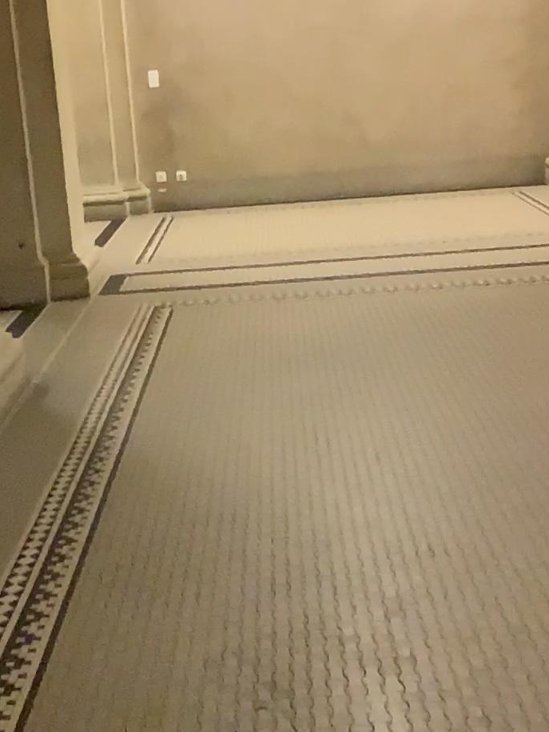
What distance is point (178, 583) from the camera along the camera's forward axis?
338 cm

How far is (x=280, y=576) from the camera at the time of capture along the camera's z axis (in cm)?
339

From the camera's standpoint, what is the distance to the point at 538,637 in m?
2.96

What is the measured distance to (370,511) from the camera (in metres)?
3.81

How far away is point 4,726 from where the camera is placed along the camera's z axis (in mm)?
2713

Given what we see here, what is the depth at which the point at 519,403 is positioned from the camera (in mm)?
4705

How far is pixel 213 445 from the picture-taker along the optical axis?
4453 millimetres
